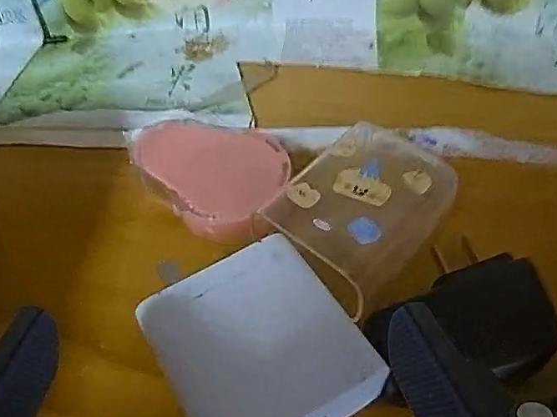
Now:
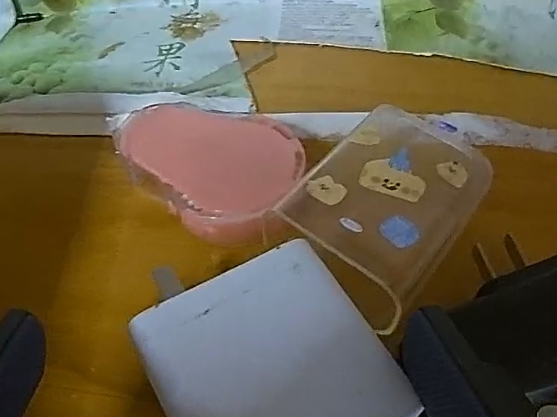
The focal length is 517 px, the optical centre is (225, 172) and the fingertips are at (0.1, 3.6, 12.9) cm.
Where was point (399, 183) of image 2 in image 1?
[367, 189]
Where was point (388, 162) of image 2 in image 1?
[360, 171]
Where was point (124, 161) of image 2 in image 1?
[136, 170]
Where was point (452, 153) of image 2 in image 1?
[418, 163]
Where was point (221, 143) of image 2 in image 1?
[220, 155]
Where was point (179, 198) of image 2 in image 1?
[181, 202]
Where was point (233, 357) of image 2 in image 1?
[221, 331]
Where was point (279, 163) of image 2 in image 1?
[268, 172]
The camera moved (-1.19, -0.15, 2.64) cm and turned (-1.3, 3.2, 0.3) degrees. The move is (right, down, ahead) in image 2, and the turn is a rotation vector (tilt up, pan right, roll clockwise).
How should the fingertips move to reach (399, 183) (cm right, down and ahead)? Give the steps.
Match in image 1: (367, 189)
Lens distortion: small
With the camera's turn undone = (367, 189) rotated by (1.3, -3.2, -0.3) degrees = (336, 176)
Disparity in x = 336 - 399 = -63 px
Pixels from centre = 336 - 225 = 111 px
Depth = (focal length * move right - pixels from centre * move ahead) / disparity = (517 * (-1.19) - 111 * 2.64) / (-63) = (-615.23 - 293.04) / (-63) = -908.27 / (-63) = 14.4 cm
Right of the camera ~ 5.1 cm
Down from the camera ~ 0.3 cm
Offset = (right, down, depth) - fingertips = (5.1, 0.3, 14.4) - (0.1, 3.6, 12.9) = (5.0, -3.3, 1.5) cm
If I closed now, would that point be between the fingertips? no
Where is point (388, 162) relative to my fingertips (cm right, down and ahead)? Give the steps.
Match in image 1: (360, 171)
Lens distortion: small
With the camera's turn undone = (360, 171) rotated by (1.3, -3.2, -0.3) degrees = (330, 159)
Disparity in x = 330 - 388 = -58 px
Pixels from centre = 330 - 225 = 105 px
Depth = (focal length * move right - pixels from centre * move ahead) / disparity = (517 * (-1.19) - 105 * 2.64) / (-58) = (-615.23 - 277.2) / (-58) = -892.43 / (-58) = 15.4 cm
Right of the camera = (x - centre x) * depth / focal length = (388 - 225) * 15.4 / 517 = 4.9 cm
Down from the camera = (y - centre y) * depth / focal length = (162 - 172) * 15.4 / 517 = -0.3 cm
Offset = (right, down, depth) - fingertips = (4.9, -0.3, 15.4) - (0.1, 3.6, 12.9) = (4.8, -3.9, 2.5) cm
If I closed now, would that point be between the fingertips? no
